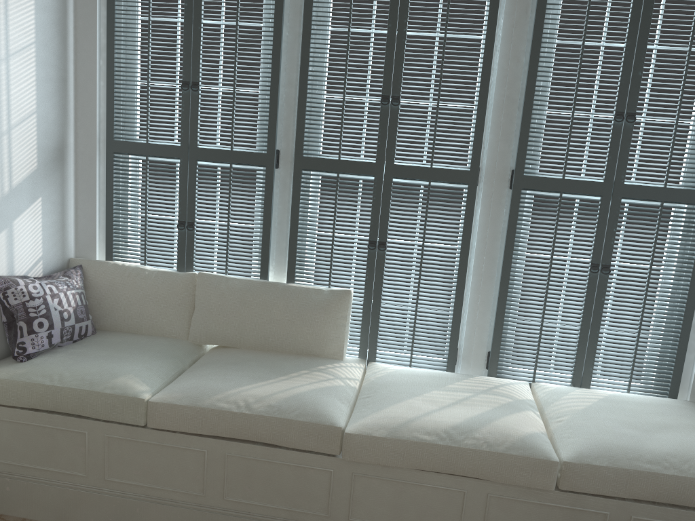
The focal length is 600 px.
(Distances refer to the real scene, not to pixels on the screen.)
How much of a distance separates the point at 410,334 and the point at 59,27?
2196 mm

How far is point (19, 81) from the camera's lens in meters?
2.58

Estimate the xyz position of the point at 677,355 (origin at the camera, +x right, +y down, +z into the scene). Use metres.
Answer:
(1.51, 0.43, 2.75)

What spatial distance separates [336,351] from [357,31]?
1.47 meters

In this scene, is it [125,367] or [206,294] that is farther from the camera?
[206,294]

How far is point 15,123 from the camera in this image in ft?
8.49

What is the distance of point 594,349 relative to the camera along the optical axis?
9.19ft

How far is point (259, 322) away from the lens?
2.86m

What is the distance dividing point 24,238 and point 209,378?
1.08 meters

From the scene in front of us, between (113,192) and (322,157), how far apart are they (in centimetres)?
107

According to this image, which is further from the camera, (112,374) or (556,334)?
(556,334)

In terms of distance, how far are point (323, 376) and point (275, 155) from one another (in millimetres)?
1065

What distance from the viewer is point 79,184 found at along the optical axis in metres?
3.07

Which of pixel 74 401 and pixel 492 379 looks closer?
pixel 74 401

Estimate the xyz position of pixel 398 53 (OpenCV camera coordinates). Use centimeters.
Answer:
(23, -93, 270)

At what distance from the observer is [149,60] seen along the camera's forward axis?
2.87 meters

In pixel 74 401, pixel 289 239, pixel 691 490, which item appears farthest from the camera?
pixel 289 239

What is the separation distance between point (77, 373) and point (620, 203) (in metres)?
2.43

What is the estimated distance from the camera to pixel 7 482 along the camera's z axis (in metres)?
2.51

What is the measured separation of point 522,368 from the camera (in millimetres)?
2866

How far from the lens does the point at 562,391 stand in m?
2.73

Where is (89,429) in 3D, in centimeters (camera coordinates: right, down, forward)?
(-103, 68, 242)

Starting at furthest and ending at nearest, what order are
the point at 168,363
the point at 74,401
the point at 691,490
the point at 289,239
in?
the point at 289,239
the point at 168,363
the point at 74,401
the point at 691,490
